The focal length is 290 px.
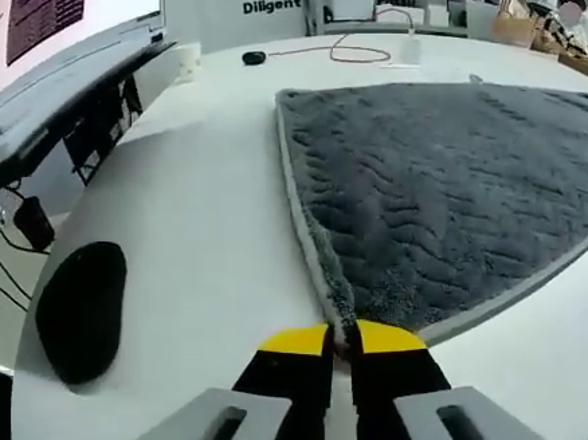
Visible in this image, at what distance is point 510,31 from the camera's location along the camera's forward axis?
3.096 ft

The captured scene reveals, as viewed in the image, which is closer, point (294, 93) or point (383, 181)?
point (383, 181)

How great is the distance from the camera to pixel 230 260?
16.8cm

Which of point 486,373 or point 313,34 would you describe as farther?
point 313,34

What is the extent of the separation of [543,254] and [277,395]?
0.569 ft

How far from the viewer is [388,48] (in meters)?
0.627

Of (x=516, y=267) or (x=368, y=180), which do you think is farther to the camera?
(x=368, y=180)

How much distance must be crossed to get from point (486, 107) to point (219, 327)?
38.7 centimetres

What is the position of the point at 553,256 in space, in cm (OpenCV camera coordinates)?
(16.2, 2.8, 12.4)

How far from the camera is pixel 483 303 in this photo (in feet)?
0.382

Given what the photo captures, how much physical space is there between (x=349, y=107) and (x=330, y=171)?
127mm

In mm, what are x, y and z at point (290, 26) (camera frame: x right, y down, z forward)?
(-96, -1746, 2161)

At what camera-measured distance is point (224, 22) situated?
6.651 feet

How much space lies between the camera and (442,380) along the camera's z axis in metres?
0.063

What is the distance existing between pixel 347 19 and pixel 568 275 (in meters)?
2.454

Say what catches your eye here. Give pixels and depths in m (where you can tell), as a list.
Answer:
- tilted monitor (65, 4)
- white table (199, 227): 0.194 m
- pale hem (297, 207): 0.182 m
- towel (466, 192): 0.180 m

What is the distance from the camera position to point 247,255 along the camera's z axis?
0.554 feet

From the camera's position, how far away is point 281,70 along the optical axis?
1.663 ft
